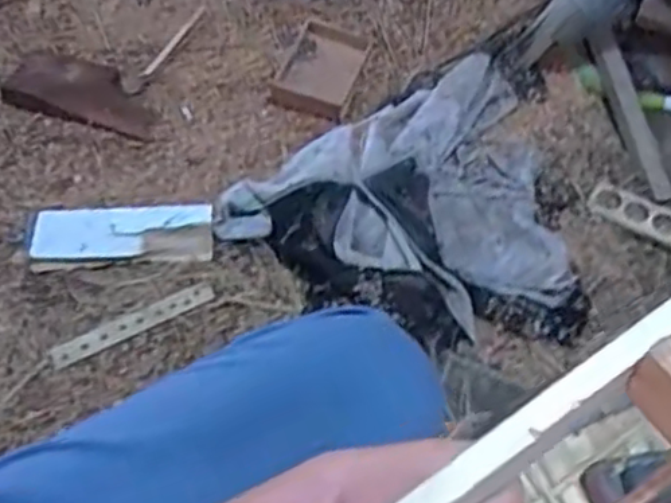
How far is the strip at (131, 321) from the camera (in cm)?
96.6
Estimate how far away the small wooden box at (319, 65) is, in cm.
125.2
